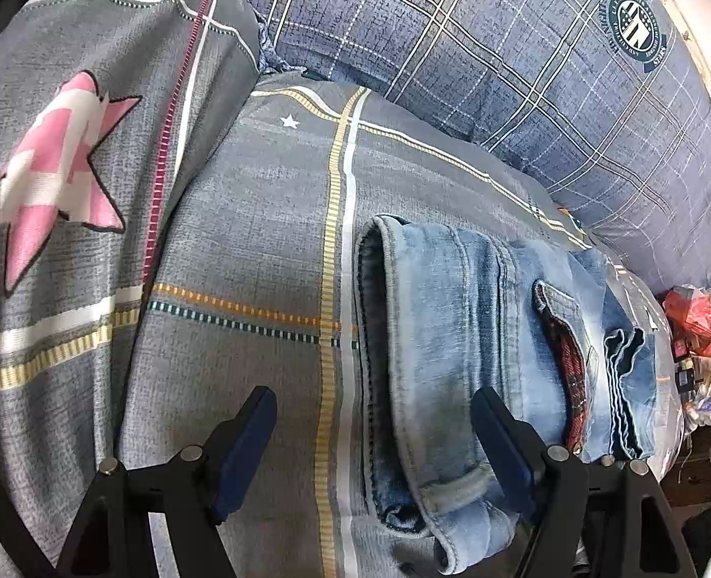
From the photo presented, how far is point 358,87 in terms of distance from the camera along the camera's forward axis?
10.57 inches

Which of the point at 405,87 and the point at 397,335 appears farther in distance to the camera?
the point at 405,87

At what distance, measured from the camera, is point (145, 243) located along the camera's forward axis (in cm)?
11.9

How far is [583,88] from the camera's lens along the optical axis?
0.841 ft

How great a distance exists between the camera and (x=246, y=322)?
0.144 meters

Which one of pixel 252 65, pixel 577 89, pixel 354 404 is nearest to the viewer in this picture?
pixel 354 404

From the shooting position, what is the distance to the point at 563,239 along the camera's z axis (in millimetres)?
318

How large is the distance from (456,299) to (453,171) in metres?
0.186

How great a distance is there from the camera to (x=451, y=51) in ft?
0.811

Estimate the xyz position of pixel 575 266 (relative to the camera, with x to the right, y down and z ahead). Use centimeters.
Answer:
(19.3, -2.3, 22.6)

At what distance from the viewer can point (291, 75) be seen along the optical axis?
10.09 inches

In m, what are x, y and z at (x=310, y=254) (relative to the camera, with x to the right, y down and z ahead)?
(-0.026, -0.020, 0.176)

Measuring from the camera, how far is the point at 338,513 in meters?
0.119

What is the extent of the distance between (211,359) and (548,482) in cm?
13.7

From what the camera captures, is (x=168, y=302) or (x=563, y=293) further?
(x=563, y=293)

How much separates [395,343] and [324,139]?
0.180 metres

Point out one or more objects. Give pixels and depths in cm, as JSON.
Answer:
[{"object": "grey checked bedsheet", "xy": [253, 244], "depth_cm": 16.5}, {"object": "blue plaid pillow", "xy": [550, 78], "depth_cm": 25.5}]

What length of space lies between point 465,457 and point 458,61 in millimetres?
356
